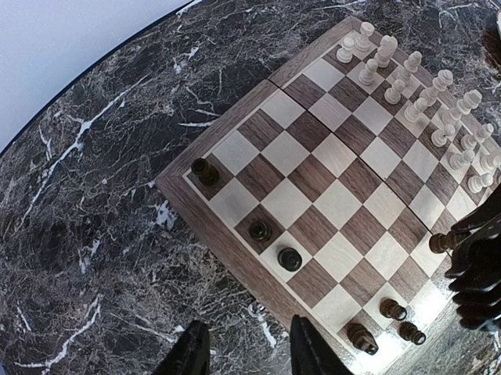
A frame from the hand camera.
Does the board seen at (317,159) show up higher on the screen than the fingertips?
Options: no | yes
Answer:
yes
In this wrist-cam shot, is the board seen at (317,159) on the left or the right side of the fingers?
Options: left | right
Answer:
right
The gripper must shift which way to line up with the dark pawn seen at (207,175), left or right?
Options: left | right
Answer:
left
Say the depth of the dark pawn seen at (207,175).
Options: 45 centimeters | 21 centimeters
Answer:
21 centimeters
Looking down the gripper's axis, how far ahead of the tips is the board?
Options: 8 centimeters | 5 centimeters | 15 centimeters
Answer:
15 centimeters
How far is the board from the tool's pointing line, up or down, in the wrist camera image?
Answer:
2 centimeters up
